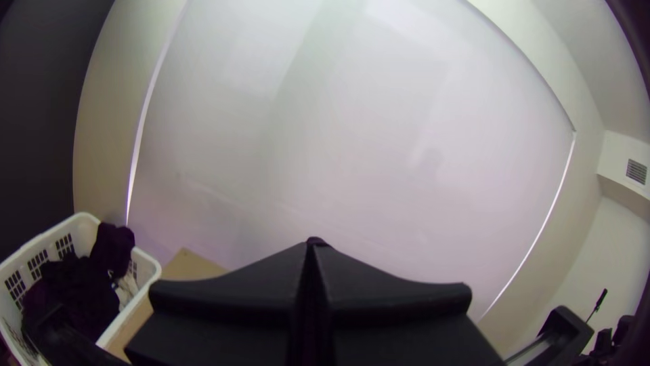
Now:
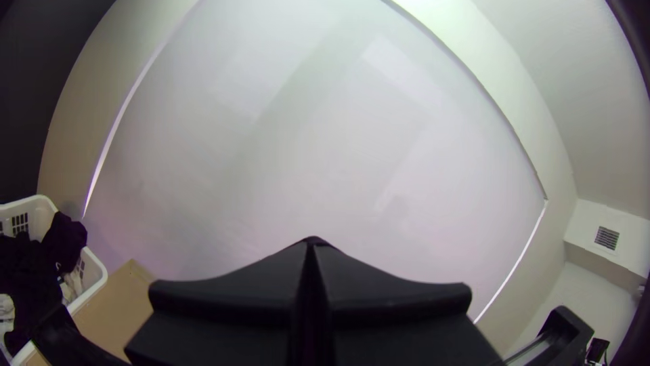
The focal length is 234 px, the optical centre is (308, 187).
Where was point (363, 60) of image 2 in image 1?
[368, 13]
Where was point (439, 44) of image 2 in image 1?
out of view
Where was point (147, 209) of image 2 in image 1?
[190, 198]
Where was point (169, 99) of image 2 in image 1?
[189, 90]
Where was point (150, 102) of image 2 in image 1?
[170, 98]
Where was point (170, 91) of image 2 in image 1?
[187, 82]
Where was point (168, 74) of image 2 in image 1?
[181, 68]
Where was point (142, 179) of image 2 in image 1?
[179, 171]
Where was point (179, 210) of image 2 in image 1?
[221, 191]
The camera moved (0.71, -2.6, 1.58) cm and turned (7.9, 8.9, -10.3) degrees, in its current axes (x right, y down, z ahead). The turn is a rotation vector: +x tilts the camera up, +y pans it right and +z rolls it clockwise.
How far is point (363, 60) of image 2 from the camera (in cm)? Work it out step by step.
In image 1: (368, 13)
Lens distortion: too large to triangulate
Estimated depth ≈ 67.2 cm
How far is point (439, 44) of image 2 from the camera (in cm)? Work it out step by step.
In image 1: out of view, so can't triangulate
Estimated depth ≈ 67.5 cm
